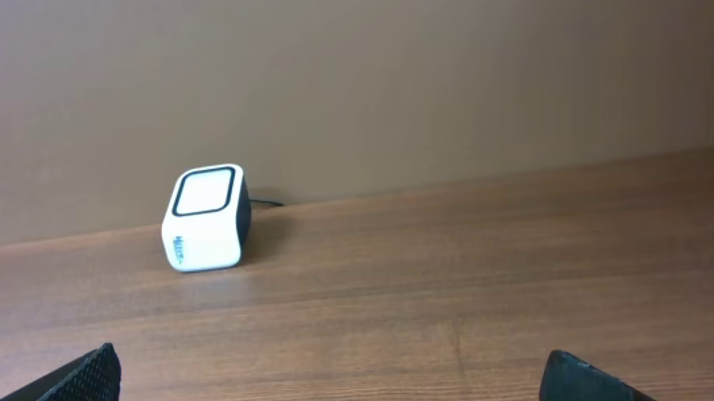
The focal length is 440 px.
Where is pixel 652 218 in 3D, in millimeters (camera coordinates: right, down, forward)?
(315, 19, 485)

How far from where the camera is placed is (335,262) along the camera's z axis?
1.585ft

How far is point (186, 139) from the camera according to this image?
597 mm

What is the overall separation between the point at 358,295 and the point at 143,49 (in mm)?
411

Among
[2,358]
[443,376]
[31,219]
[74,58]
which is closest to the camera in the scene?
[443,376]

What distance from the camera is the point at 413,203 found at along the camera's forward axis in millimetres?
591

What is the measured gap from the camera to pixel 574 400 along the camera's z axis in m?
0.084

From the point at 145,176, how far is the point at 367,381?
46.4 cm

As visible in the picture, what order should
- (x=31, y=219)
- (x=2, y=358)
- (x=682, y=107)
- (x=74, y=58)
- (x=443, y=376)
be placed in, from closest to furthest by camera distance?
(x=443, y=376)
(x=2, y=358)
(x=74, y=58)
(x=682, y=107)
(x=31, y=219)

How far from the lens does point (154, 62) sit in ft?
1.808

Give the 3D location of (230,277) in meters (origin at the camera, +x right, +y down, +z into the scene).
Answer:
(-0.144, 0.087, 0.485)

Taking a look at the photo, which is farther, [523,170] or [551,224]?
[523,170]

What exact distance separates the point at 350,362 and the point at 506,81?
1.363 ft

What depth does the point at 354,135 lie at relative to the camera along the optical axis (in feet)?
1.981

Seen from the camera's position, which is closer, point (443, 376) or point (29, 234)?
point (443, 376)

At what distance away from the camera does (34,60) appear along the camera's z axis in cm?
54.2

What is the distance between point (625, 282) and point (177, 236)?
451 millimetres

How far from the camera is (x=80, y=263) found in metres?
0.562

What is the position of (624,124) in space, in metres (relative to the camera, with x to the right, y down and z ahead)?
(0.358, -0.101, 0.610)

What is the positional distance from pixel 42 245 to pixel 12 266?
2.32 inches

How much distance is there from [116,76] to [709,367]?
66.5cm

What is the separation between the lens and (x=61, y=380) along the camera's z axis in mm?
72

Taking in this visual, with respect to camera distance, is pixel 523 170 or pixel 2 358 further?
pixel 523 170
